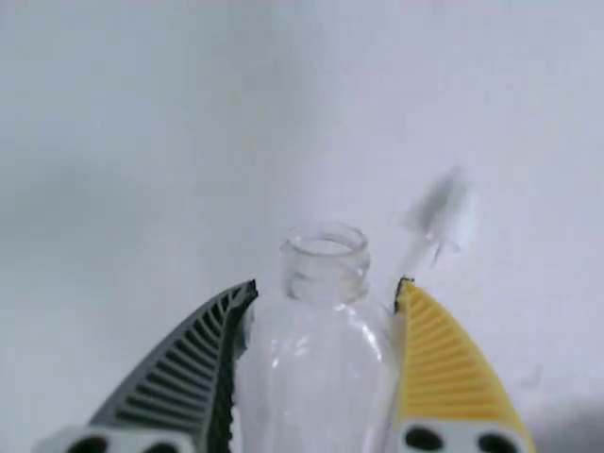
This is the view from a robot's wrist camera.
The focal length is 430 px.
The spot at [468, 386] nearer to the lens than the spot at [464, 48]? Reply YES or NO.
YES

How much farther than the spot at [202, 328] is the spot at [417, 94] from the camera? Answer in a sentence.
The gap is 5.2in.

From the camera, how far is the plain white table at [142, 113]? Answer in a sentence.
That's 9.0in.

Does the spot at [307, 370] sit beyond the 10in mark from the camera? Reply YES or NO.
NO

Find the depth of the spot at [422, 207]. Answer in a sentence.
It's about 9.3in away.

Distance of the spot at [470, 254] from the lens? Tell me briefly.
Estimated at 9.4in.

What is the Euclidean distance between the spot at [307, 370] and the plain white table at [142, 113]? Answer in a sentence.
That's roughly 6.7in.

